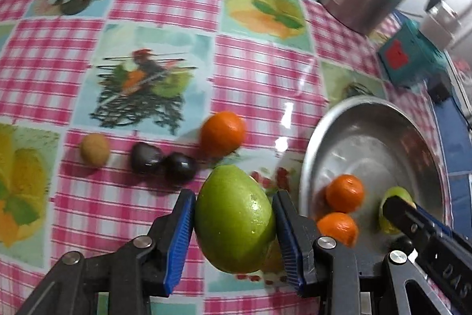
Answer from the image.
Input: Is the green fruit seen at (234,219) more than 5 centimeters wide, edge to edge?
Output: no
